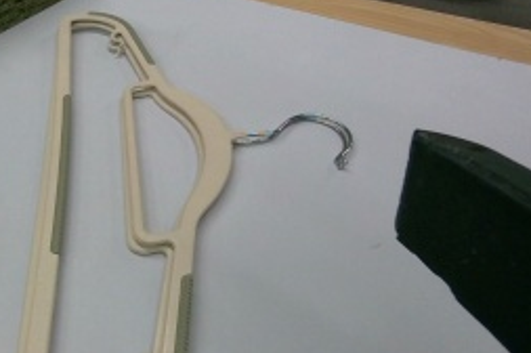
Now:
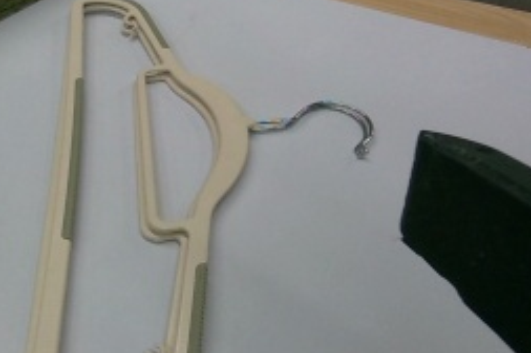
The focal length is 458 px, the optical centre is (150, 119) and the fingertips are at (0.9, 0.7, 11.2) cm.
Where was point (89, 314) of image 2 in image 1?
[77, 327]
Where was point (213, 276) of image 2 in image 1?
[198, 287]
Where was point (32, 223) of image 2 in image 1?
[21, 239]
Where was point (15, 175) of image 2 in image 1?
[4, 191]
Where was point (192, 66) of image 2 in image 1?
[177, 81]
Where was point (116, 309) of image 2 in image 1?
[104, 322]
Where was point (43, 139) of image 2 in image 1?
[31, 156]
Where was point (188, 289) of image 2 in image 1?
[174, 300]
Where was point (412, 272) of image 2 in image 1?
[397, 275]
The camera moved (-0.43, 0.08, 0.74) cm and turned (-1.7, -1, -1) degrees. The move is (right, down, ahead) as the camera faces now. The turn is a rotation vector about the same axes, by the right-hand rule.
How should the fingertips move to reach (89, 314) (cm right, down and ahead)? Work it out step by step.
Match in image 1: (77, 327)
Lens distortion: small
Without the rotation = (77, 327) rotated by (1.7, 1, 1) degrees = (83, 309)
Disparity in x = 83 - 89 = -6 px, too small to triangulate
Depth ≈ 22.7 cm
Right of the camera = (x - centre x) × depth / focal length = (89 - 150) × 22.7 / 458 = -3.0 cm
Down from the camera = (y - centre y) × depth / focal length = (314 - 119) × 22.7 / 458 = 9.7 cm
Offset = (right, down, depth) - fingertips = (-3.0, 9.7, 22.7) - (0.9, 0.7, 11.2) = (-3.9, 9.0, 11.5) cm
If I closed now, would that point be between the fingertips? no
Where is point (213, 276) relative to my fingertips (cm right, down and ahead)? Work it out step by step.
Match in image 1: (198, 287)
Lens distortion: small
Without the rotation = (198, 287) rotated by (1.7, 1, 1) degrees = (203, 273)
Disparity in x = 203 - 213 = -10 px
Pixels from centre = 203 - 150 = 53 px
Depth = (focal length × move right - pixels from centre × move ahead) / disparity = (458 × (-0.43) - 53 × 0.74) / (-10) = (-196.94 - 39.22) / (-10) = -236.16 / (-10) = 23.6 cm
Right of the camera = (x - centre x) × depth / focal length = (213 - 150) × 23.6 / 458 = 3.2 cm
Down from the camera = (y - centre y) × depth / focal length = (276 - 119) × 23.6 / 458 = 8.1 cm
Offset = (right, down, depth) - fingertips = (3.2, 8.1, 23.6) - (0.9, 0.7, 11.2) = (2.3, 7.4, 12.4) cm
If I closed now, would that point be between the fingertips? no
